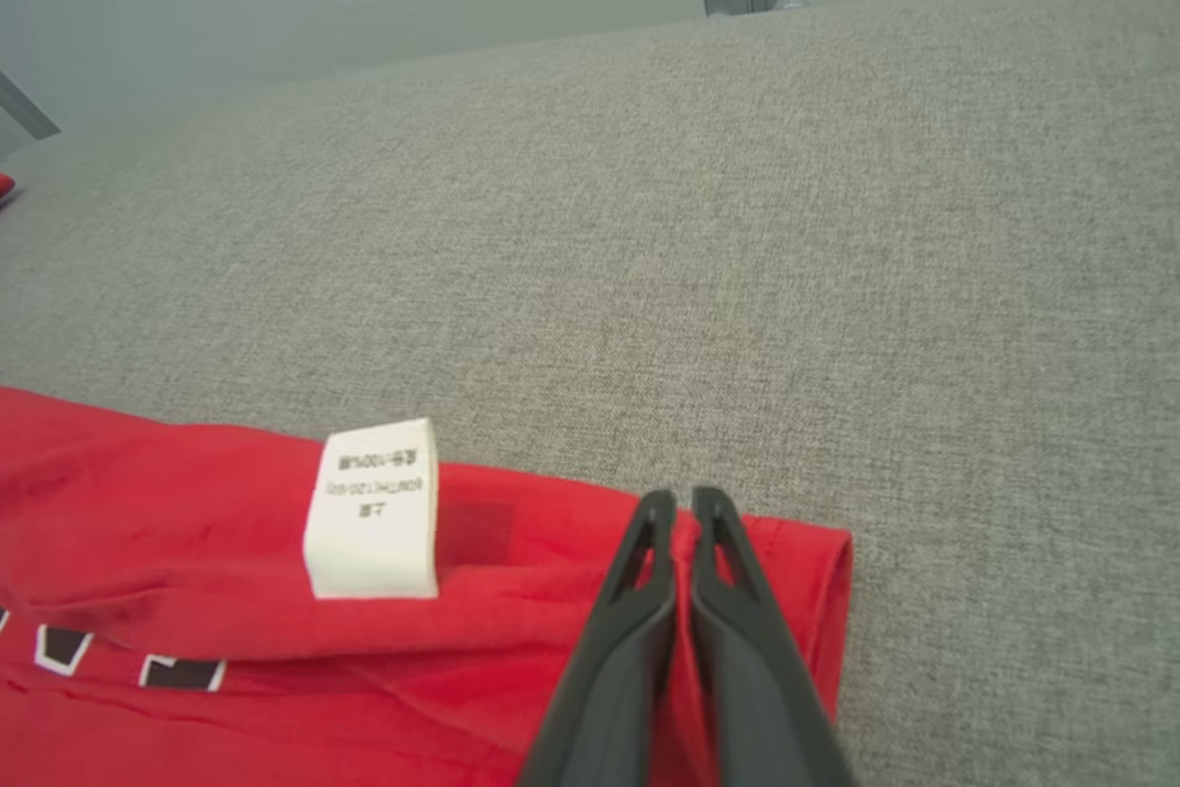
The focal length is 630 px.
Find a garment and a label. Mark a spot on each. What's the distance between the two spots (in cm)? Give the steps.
Garment: pixel (165, 737), depth ≈ 13.3 cm
Label: pixel (369, 527), depth ≈ 12.3 cm
Difference across the image ≈ 7.0 cm
Depth difference = 13.3 - 12.3 = 1.0 cm
Straight-line distance = √(difference across the image² + depth difference²) = √(7.0² + 1.0²) = 7.1 cm
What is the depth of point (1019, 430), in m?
0.133
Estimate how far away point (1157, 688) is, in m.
0.106
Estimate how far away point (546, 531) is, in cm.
13.7
